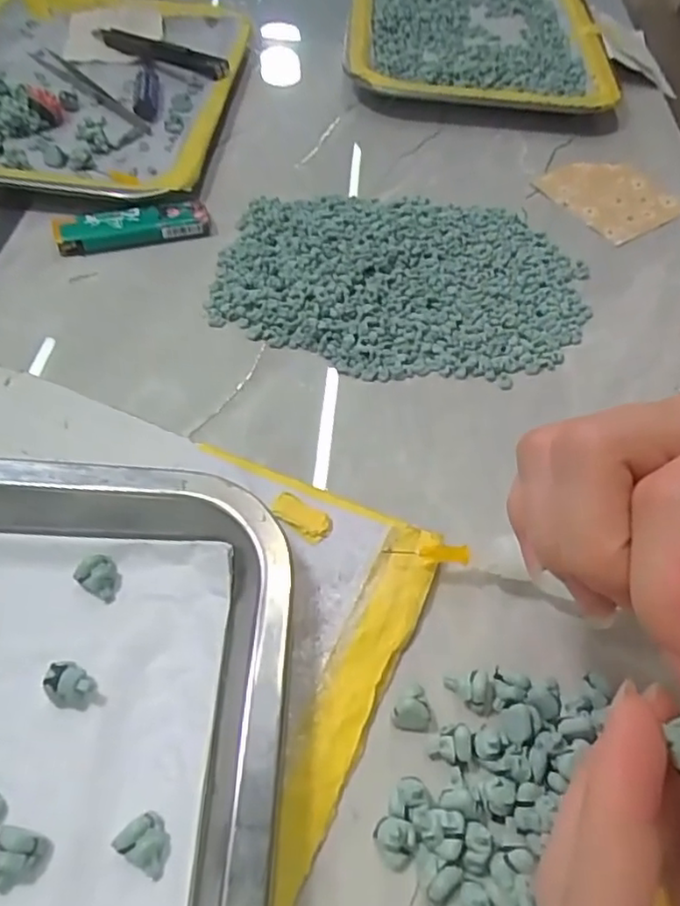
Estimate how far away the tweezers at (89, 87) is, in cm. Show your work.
Edges: (35, 51), (151, 129)
Physical span across the line of sight ~ 9.3 cm
Span in the image = sqrt((151 - 35)**2 + (129 - 51)**2) = 140 px
Focal length ~ 660 px
Depth = focal length * physical span / span in the image = 660 * 9.3 / 140 = 43.8 cm
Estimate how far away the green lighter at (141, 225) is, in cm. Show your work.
Edges: (54, 239), (210, 217)
Physical span across the line of sight ~ 8.5 cm
Span in the image = sqrt((210 - 54)**2 + (239 - 217)**2) = 158 px
Depth = focal length * physical span / span in the image = 660 * 8.5 / 158 = 35.5 cm
